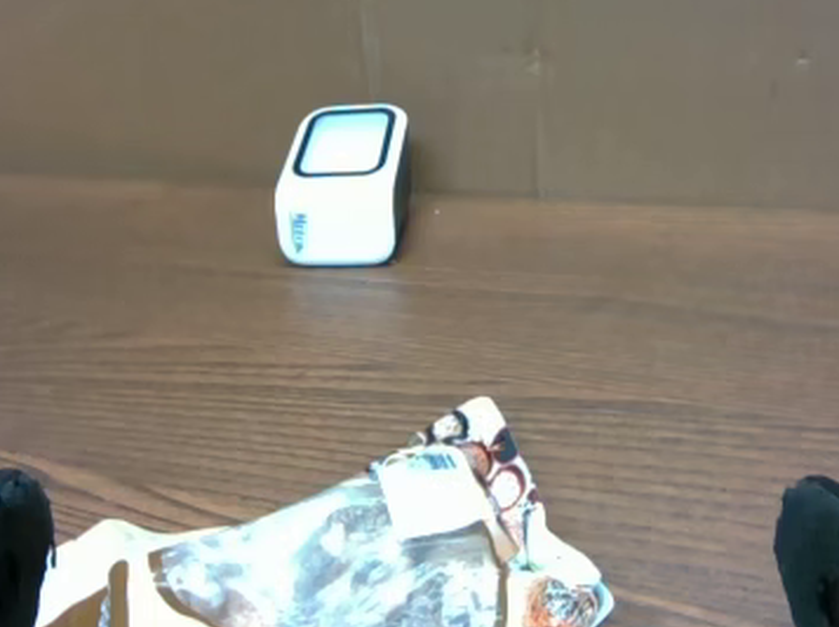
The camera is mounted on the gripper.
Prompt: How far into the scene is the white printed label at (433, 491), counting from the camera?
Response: 0.309 meters

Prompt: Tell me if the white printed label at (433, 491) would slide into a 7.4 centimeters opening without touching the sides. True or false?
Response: true

